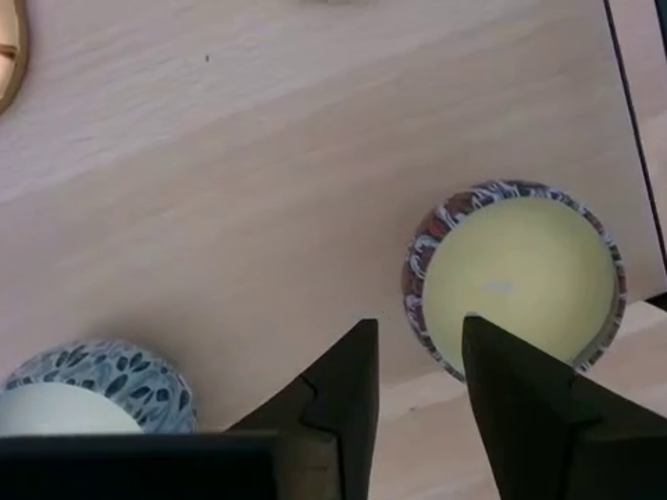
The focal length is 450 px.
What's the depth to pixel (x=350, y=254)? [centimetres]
About 14.9 cm from the camera.
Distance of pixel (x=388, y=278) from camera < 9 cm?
Nope.
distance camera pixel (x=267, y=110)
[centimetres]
14.2 cm.
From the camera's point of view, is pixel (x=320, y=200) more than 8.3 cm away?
Yep.
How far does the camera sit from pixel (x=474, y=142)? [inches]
It's roughly 5.4 in from the lens.
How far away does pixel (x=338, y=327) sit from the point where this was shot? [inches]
I'd say 6.1 in.
